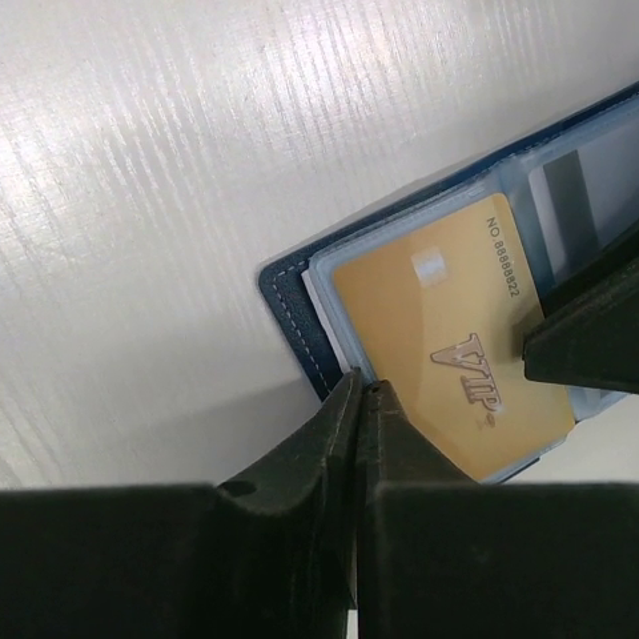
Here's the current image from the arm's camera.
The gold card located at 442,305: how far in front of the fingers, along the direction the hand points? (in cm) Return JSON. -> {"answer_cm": 1.9}
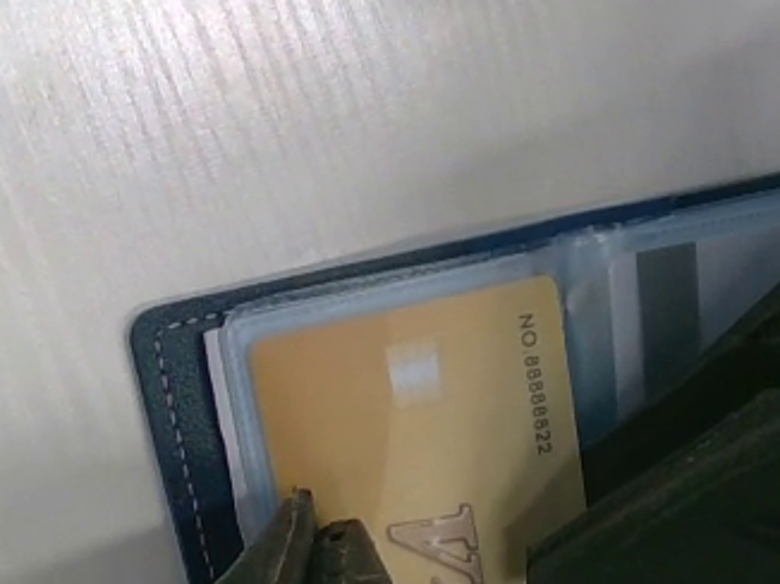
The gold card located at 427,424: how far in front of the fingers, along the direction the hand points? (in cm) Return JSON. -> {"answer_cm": 1.9}
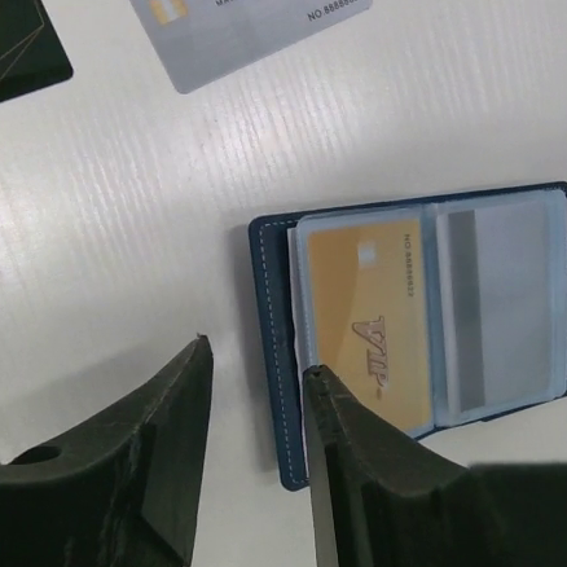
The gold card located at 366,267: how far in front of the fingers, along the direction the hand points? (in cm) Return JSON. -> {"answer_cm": 5.6}
